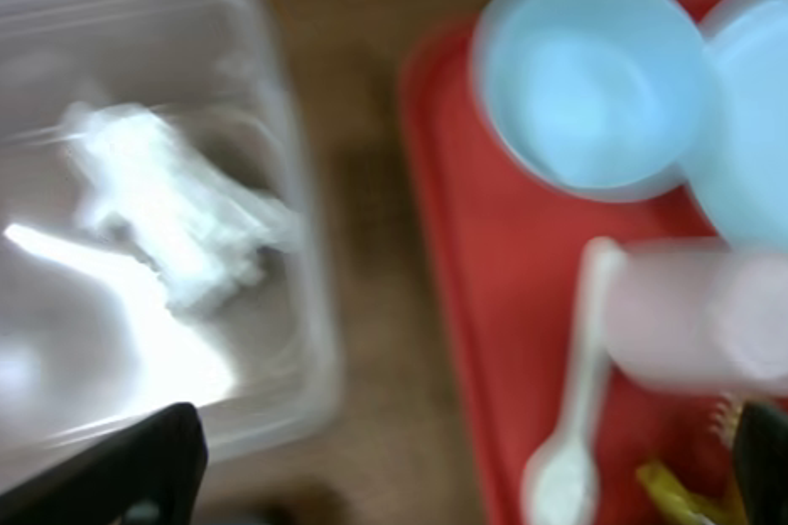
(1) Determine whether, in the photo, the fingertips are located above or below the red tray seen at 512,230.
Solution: below
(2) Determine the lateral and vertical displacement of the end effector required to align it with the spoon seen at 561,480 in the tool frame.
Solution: 1.8in right, 6.4in down
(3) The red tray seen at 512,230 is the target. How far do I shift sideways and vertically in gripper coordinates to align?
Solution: 0.9in right, 2.3in down
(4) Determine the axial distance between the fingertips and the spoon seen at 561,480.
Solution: roughly 4.9in
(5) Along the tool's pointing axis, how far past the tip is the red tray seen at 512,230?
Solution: roughly 8.0in
